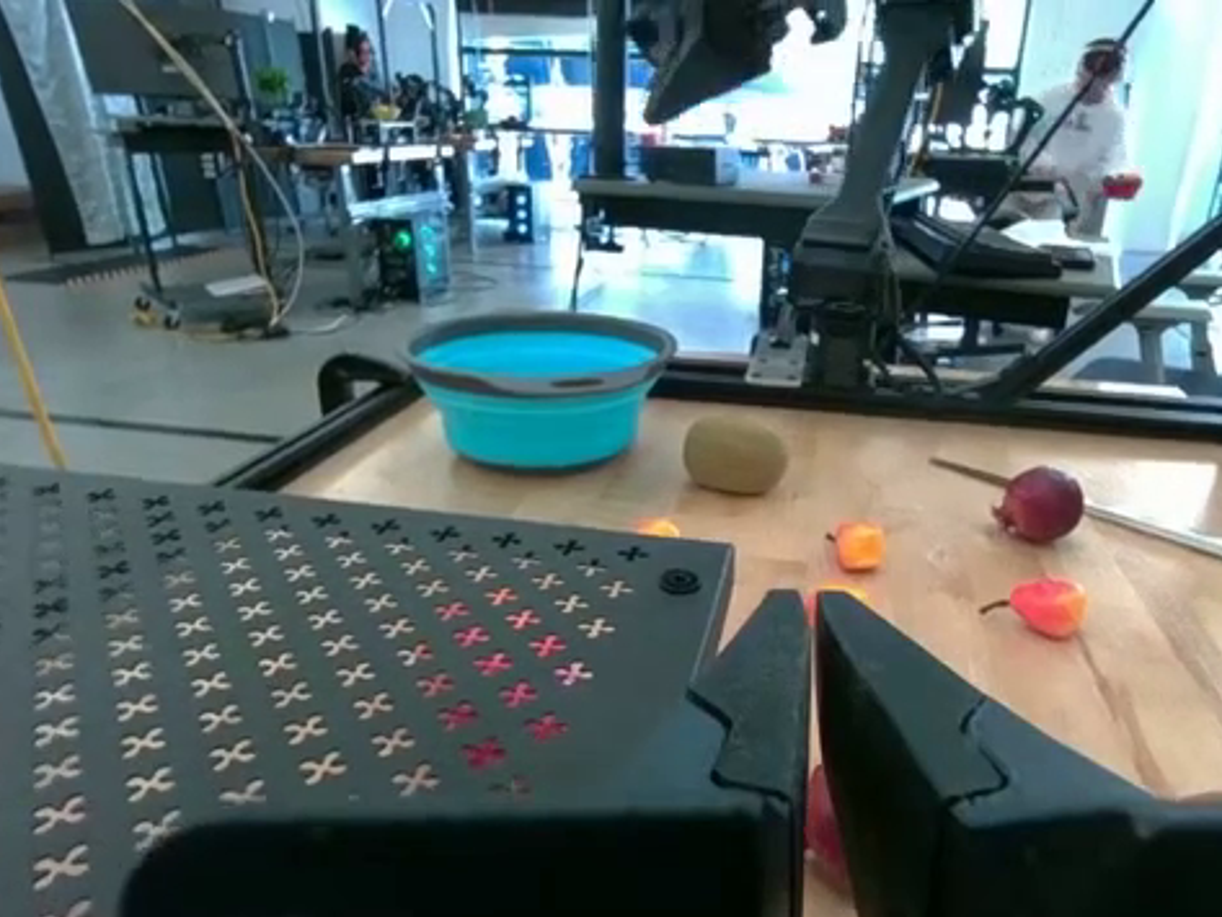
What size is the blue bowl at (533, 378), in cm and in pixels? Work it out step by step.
True span ~ 15.0 cm
Edge pixels: (424, 391), (647, 391)
Span in pixels = 647 - 424 = 223 px
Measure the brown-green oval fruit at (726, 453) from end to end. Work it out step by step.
True span ~ 6.8 cm
Edge pixels: (686, 449), (786, 461)
Span in pixels = sqrt((786 - 686)**2 + (461 - 449)**2) = 101 px
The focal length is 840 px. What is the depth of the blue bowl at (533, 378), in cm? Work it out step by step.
Depth = focal length * true span / span in pixels = 840 * 15.0 / 223 = 56.5 cm
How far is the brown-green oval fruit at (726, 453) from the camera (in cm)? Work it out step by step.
Depth = focal length * true span / span in pixels = 840 * 6.8 / 101 = 56.6 cm
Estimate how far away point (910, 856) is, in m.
0.067
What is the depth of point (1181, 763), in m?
0.338
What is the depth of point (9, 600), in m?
0.168
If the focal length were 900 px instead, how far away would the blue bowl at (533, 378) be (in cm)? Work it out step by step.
Depth = focal length * true span / span in pixels = 900 * 15.0 / 223 = 60.5 cm
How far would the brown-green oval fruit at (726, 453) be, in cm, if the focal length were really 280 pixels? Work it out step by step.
Depth = focal length * true span / span in pixels = 280 * 6.8 / 101 = 18.9 cm
